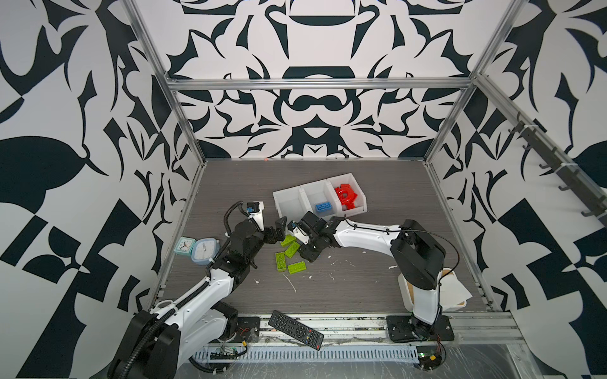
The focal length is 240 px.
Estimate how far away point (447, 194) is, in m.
1.16
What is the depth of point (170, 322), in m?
0.43
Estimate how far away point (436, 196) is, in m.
1.13
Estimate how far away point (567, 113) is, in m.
0.62
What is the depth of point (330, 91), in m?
1.00
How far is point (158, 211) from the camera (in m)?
0.93
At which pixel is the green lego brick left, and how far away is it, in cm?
(280, 258), 89.1 cm
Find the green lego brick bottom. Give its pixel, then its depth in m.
(298, 267), 0.879 m
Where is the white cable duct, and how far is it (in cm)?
(393, 351), 72.5 cm
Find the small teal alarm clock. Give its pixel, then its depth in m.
(185, 246), 0.912 m
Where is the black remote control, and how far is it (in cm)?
(309, 336), 73.2 cm
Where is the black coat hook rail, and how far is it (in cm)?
(555, 159), 61.4 cm
